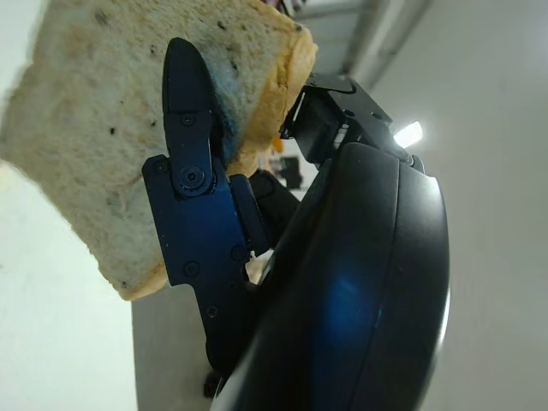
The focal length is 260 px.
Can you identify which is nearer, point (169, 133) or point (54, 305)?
point (169, 133)

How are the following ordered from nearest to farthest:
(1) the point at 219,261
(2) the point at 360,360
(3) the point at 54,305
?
(2) the point at 360,360
(1) the point at 219,261
(3) the point at 54,305

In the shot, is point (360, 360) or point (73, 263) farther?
point (73, 263)

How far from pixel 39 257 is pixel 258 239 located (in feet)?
1.462

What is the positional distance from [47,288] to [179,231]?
0.447 metres

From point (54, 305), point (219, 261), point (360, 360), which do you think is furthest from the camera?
point (54, 305)

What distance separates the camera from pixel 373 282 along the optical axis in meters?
0.054

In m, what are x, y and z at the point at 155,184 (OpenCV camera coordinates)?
(-0.033, -0.005, 0.076)

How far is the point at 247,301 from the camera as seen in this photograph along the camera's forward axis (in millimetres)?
71

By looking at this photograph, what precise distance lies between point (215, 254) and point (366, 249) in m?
0.040

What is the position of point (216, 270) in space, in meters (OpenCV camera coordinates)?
(-0.014, 0.019, 0.072)

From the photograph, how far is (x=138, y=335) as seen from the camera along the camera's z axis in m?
0.590

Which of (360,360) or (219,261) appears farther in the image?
(219,261)

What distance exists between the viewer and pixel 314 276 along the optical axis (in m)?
0.055

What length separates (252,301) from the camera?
0.071 meters

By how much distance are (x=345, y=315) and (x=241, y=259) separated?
0.105 ft

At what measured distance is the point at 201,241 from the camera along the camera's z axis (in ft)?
0.242

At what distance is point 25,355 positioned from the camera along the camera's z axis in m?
0.335

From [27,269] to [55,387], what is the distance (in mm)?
186

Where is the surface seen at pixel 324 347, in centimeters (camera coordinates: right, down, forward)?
(1.1, 2.8, 5.1)

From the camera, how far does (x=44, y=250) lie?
0.378 meters

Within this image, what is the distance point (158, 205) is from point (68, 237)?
1.499ft

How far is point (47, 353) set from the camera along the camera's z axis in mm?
369
